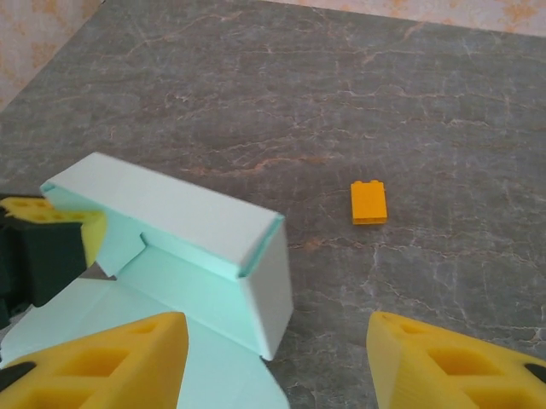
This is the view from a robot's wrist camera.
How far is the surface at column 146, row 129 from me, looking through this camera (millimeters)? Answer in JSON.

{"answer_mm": 446}

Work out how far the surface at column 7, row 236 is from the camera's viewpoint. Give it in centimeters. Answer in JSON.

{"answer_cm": 18}

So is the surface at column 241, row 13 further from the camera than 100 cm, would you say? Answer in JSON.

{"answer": false}

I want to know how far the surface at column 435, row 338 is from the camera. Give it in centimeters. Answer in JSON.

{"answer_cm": 7}

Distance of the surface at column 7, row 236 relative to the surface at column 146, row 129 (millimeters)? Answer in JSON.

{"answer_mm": 290}

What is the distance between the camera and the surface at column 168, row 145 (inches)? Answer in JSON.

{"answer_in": 17}

